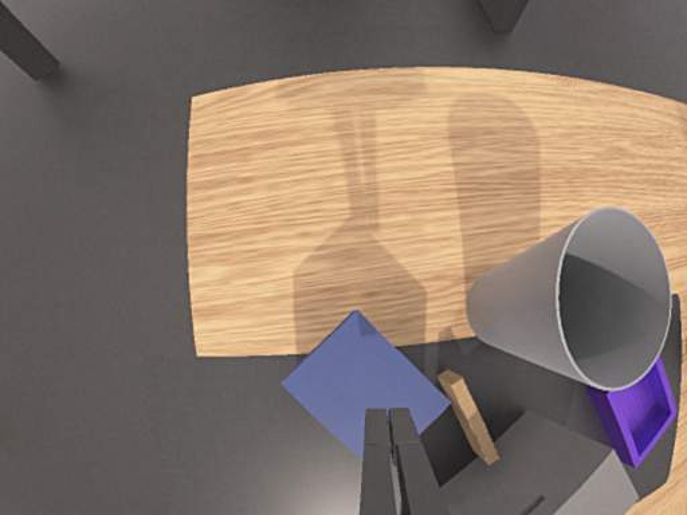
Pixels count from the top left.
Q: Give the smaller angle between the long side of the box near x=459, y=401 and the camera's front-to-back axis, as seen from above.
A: 28°
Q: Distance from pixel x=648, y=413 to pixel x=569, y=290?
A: 0.178 metres
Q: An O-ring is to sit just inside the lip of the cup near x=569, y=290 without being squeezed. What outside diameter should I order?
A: 0.070 metres
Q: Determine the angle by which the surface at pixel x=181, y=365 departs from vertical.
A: 90°
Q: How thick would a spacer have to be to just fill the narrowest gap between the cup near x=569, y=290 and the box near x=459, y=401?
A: 0.027 metres
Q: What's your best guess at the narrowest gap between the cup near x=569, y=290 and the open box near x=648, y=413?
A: 0.076 metres
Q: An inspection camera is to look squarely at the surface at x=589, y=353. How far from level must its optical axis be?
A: 5°
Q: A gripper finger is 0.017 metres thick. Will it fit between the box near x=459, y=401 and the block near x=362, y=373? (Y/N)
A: N
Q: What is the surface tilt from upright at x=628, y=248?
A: 5°
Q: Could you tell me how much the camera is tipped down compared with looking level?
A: 81°
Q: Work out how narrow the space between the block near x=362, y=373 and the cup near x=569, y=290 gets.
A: 0.041 metres
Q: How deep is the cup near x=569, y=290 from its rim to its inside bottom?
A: 0.107 metres
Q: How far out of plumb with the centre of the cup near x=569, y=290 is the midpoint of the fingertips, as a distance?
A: 0.100 metres
